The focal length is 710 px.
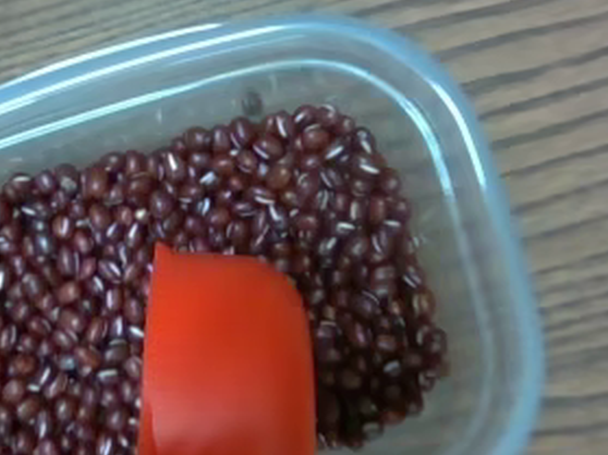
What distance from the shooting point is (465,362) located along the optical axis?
16.8cm

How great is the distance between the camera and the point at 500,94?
0.231 meters

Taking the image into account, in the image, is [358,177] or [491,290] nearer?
[491,290]

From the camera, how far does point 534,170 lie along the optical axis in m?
0.229

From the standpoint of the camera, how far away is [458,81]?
0.755 feet

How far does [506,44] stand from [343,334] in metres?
0.105

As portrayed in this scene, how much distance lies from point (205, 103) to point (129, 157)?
2.7 centimetres

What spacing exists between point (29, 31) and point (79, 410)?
0.409ft

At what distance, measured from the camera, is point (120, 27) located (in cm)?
22.5

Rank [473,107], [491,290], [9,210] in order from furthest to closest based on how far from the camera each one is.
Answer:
[473,107]
[9,210]
[491,290]

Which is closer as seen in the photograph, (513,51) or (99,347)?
(99,347)

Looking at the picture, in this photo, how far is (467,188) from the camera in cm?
15.6

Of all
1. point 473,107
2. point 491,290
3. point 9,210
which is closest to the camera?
point 491,290

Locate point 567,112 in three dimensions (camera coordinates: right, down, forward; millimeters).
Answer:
(75, -33, 231)

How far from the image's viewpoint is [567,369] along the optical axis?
0.225m

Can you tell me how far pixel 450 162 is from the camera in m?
0.158

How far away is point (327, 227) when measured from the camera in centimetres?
18.8

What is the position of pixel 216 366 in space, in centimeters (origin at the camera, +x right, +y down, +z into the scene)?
(-1.5, 2.3, 11.8)

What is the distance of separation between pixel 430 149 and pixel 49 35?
0.133m

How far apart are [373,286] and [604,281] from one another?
0.261ft

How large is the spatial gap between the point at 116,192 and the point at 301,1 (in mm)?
90

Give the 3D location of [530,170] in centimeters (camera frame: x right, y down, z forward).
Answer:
(6.5, -1.6, 22.9)

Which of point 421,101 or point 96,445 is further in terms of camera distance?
point 96,445
